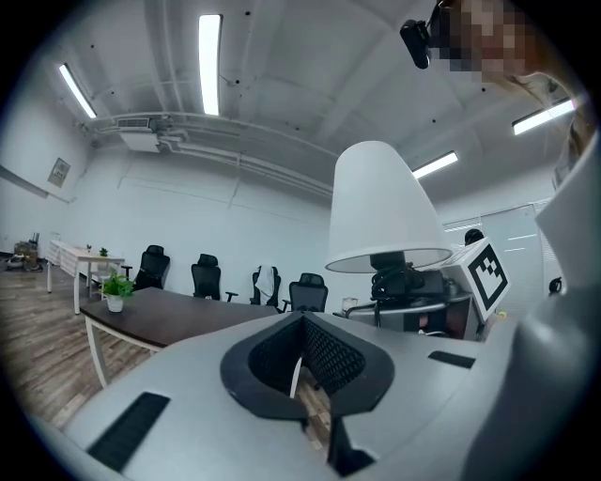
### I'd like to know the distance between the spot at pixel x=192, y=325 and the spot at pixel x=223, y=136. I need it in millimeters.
approximately 3152 mm

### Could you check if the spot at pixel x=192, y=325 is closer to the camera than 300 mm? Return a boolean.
false

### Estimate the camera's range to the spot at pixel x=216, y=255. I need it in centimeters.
approximately 223.4 cm

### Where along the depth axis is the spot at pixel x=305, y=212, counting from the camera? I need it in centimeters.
approximately 297.6 cm

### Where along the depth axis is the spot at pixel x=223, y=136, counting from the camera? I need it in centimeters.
approximately 222.4 cm

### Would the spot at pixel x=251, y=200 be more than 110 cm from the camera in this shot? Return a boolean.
true

